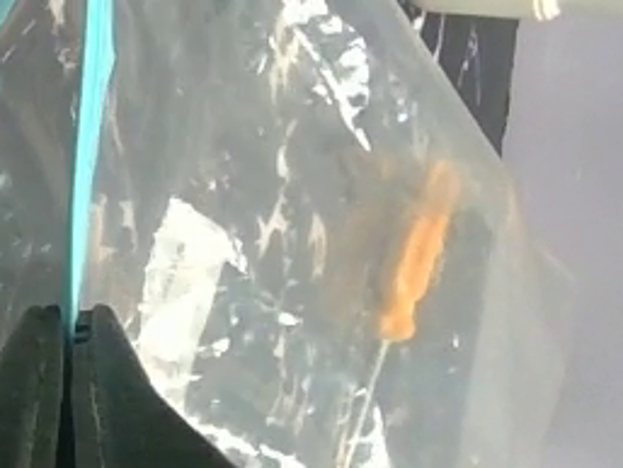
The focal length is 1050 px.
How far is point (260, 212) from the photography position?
0.300m

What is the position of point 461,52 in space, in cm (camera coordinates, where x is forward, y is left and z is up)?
(43.7, -5.7, 7.2)

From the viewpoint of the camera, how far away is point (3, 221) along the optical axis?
0.621 feet

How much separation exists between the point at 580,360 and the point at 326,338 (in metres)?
0.294

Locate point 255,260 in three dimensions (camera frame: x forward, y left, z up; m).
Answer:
(0.304, 0.017, -0.008)

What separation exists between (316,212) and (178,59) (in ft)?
0.343

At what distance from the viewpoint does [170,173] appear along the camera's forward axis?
24.9 cm

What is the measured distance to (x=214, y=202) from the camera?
0.896 feet

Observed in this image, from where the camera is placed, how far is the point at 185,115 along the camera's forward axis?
0.250 metres

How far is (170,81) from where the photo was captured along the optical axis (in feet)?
0.786

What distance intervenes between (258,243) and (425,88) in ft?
0.415

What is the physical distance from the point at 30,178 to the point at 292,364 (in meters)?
0.163

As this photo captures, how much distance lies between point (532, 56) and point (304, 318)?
0.279 metres

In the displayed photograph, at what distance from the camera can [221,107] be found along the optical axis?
266mm

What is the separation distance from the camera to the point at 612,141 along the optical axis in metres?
0.569

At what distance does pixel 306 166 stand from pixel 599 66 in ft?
0.930

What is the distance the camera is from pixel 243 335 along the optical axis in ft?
1.014

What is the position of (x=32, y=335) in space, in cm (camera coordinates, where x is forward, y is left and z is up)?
(12.8, 3.5, -1.3)
